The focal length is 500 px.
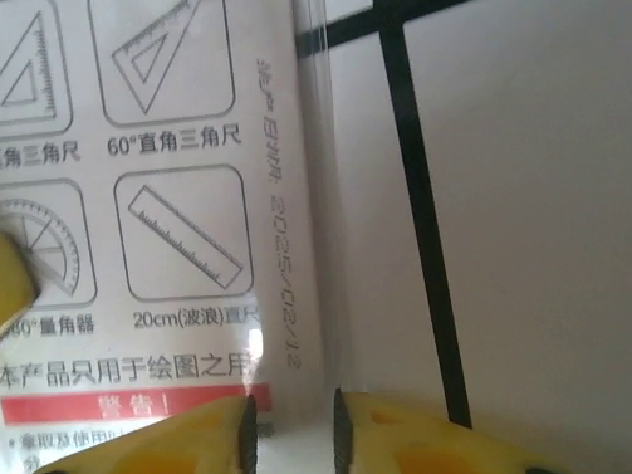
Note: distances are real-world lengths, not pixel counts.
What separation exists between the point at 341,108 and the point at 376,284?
31 mm

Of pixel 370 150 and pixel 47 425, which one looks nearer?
pixel 370 150

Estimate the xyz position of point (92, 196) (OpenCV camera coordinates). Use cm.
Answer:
(-4.3, -0.8, 9.3)

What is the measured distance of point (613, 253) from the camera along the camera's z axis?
0.224 ft

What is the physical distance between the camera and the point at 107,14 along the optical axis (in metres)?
0.09

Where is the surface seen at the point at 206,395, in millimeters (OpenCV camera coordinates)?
(-23, 33, 101)

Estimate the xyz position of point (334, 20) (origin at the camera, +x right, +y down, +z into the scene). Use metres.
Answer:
(0.003, -0.034, 0.078)

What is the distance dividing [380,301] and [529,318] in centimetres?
2.4

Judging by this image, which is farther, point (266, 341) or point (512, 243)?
point (266, 341)

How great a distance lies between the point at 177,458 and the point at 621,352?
63 mm

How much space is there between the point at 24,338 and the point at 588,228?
10.6 cm

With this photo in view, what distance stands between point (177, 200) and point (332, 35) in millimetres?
40

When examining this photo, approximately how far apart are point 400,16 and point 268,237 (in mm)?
43

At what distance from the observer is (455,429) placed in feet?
0.24

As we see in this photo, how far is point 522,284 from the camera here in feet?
0.25

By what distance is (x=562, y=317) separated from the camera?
0.242ft

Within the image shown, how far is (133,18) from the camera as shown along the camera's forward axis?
8.6cm

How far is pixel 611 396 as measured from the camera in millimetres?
73

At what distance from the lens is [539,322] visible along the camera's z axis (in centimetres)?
7.6

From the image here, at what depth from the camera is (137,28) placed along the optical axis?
8.7cm
